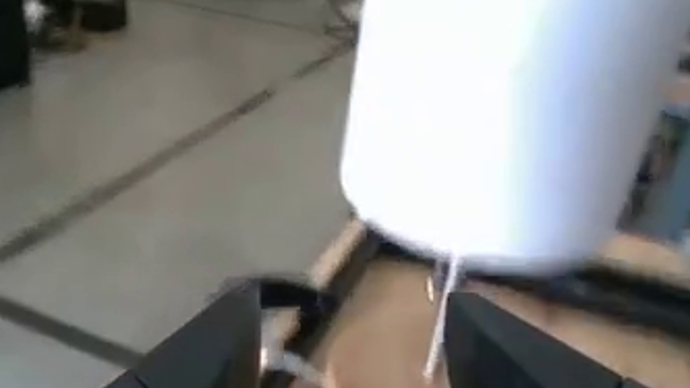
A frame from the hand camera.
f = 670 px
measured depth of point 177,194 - 2.5 m
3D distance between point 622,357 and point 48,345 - 1.5 m
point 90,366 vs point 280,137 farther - point 280,137
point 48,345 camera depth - 1.7 m
